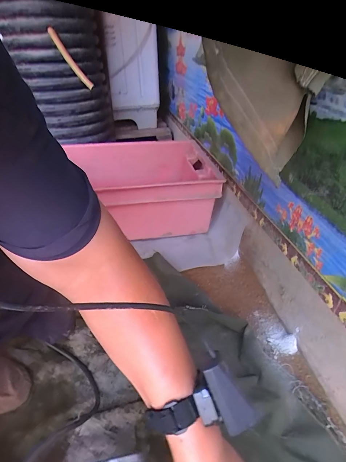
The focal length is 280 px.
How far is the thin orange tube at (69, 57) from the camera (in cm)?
90.8
